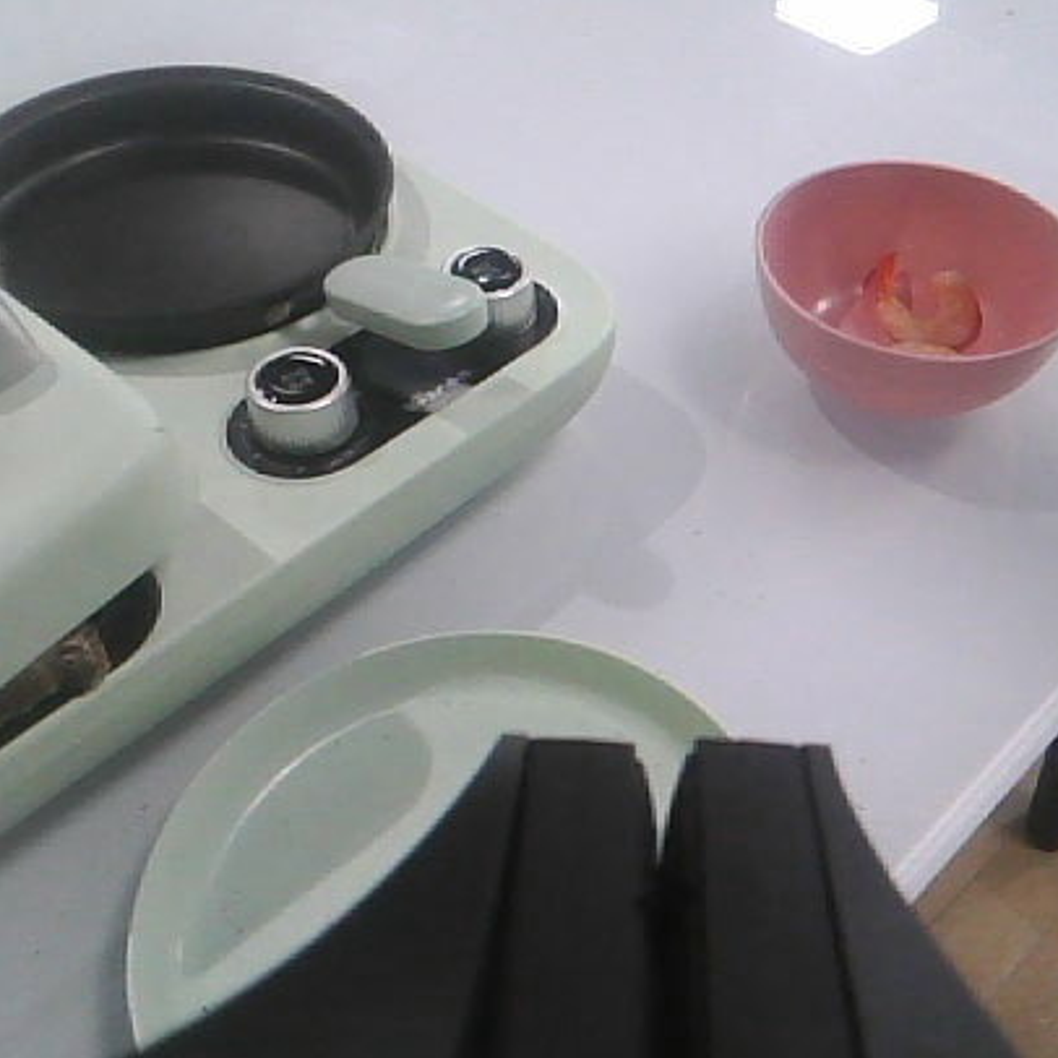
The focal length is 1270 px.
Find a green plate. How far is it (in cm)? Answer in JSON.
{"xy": [274, 837], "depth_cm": 38.5}
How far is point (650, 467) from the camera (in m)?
0.509
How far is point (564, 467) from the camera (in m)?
0.506
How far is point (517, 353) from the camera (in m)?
0.458
